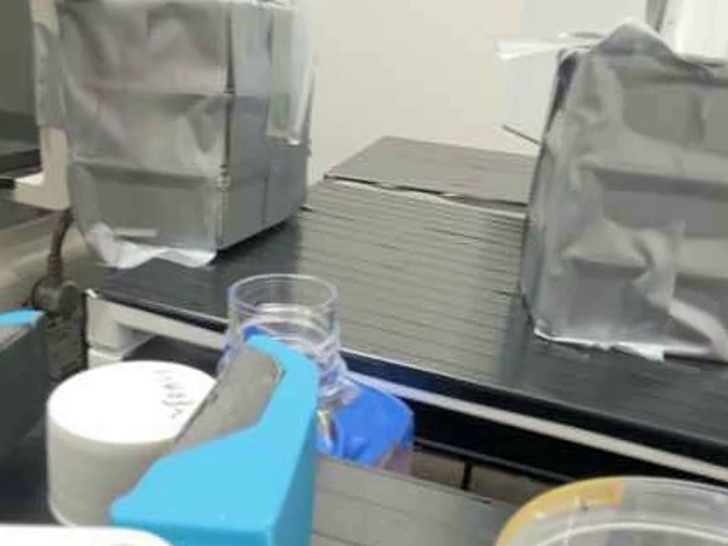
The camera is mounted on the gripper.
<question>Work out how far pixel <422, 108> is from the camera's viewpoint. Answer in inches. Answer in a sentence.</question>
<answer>Measured from the camera, pixel <422, 108> is 42.6 in away.</answer>
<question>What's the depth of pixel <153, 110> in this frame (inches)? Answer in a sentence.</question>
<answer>Looking through the camera, pixel <153, 110> is about 13.7 in away.</answer>
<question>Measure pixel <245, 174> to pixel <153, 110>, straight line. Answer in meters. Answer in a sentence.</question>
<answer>Going straight from pixel <245, 174> to pixel <153, 110> covers 0.050 m.</answer>
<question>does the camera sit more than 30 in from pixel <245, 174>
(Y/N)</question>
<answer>N</answer>
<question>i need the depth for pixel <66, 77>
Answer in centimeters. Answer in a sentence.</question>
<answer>Pixel <66, 77> has a depth from the camera of 36.0 cm.</answer>
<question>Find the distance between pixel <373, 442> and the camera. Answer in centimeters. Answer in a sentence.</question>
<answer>The range from the camera to pixel <373, 442> is 23.3 cm.</answer>
